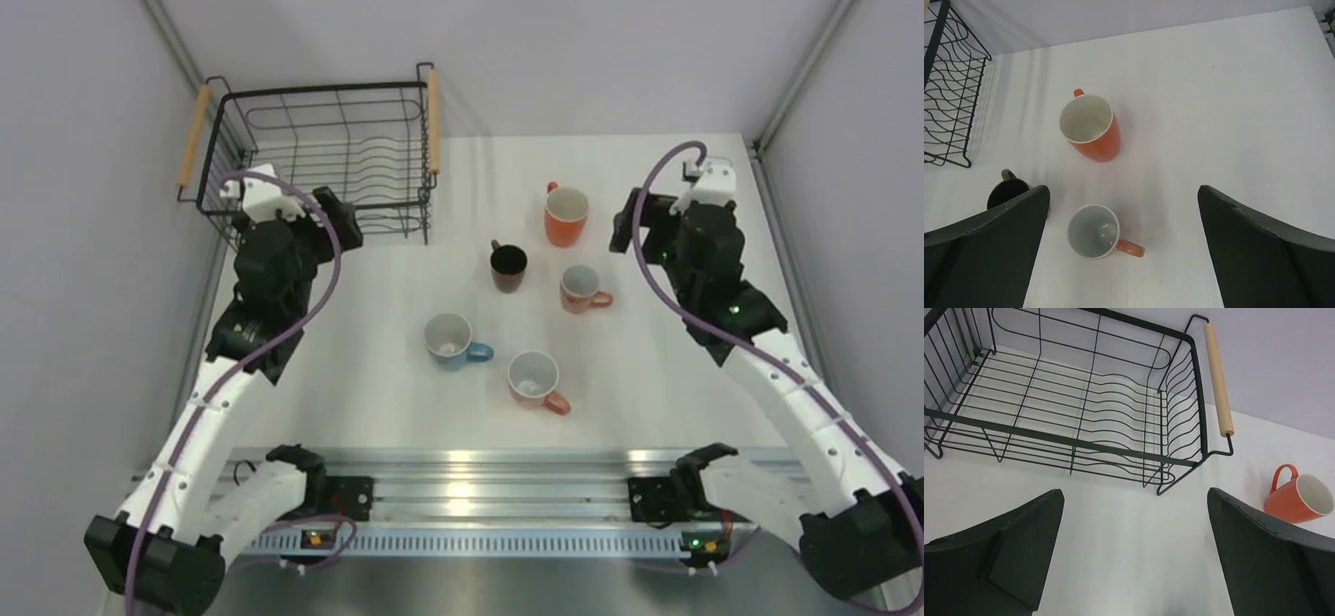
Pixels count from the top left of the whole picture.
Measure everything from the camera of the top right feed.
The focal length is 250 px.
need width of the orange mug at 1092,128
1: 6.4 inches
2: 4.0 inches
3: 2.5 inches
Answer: 2
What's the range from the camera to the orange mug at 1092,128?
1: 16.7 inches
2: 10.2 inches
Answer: 1
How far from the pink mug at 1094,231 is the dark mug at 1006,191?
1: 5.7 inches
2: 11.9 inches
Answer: 1
